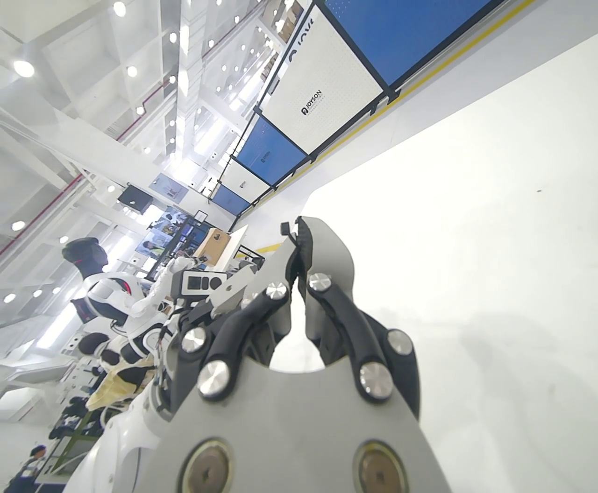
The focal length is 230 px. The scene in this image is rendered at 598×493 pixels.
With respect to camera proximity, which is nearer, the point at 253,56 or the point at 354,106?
the point at 354,106

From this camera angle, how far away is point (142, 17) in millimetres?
4032

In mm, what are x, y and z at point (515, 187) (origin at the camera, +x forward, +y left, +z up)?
(235, -234, 52)

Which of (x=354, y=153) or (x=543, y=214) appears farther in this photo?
(x=354, y=153)

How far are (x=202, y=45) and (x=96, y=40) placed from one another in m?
1.950

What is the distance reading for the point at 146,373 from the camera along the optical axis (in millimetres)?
2171

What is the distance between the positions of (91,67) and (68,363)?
5.914 metres

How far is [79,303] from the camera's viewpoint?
1.227 m

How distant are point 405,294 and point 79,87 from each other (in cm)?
682.8

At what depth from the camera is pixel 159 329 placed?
4.768 ft

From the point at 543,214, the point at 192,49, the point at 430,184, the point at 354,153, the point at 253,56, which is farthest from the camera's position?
the point at 253,56

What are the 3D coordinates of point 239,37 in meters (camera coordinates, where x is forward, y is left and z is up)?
(4.838, 1.506, 4.599)

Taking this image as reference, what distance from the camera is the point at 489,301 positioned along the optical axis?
0.201 metres

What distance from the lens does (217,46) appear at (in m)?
4.791

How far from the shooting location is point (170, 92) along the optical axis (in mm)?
5128

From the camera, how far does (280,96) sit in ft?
8.462

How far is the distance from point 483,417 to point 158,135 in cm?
682.1
